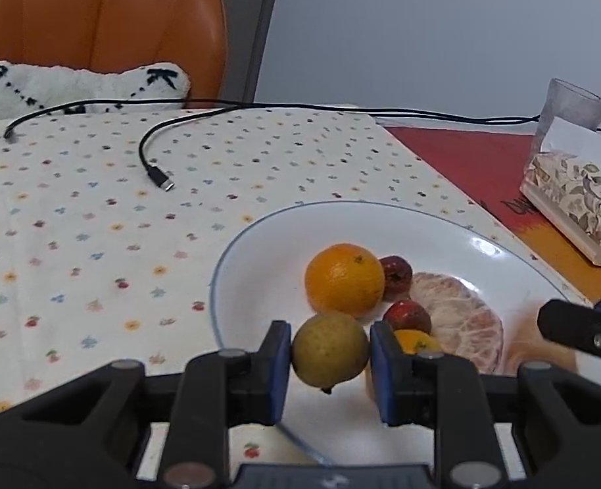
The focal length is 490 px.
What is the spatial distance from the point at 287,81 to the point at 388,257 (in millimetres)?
1475

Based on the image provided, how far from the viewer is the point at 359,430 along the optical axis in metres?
0.207

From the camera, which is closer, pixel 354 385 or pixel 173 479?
pixel 173 479

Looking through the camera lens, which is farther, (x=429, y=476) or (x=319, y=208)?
(x=319, y=208)

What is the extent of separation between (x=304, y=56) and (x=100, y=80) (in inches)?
38.77

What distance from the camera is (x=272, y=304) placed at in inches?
9.84

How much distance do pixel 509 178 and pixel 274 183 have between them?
30.3cm

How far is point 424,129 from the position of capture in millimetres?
620

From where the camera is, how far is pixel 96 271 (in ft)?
0.861

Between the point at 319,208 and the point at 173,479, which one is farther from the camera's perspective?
the point at 319,208

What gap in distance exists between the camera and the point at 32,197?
305 millimetres

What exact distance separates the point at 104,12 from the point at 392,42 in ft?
2.480

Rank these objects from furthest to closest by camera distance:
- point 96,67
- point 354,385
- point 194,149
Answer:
point 96,67 → point 194,149 → point 354,385

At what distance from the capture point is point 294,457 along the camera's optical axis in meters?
0.195

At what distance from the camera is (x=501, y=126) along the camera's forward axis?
0.770 meters

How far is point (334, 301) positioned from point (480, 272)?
0.109 metres

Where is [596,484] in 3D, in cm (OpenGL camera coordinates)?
(3.9, -3.3, -5.2)

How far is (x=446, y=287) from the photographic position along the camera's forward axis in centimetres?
28.2

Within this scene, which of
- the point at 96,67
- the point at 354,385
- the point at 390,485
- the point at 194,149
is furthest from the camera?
the point at 96,67

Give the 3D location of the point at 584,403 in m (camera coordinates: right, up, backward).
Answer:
(0.055, -0.032, -0.081)

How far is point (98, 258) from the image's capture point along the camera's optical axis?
0.893 feet

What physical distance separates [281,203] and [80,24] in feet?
1.991

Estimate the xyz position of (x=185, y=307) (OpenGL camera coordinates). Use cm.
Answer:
(-6.1, -3.4, -25.6)
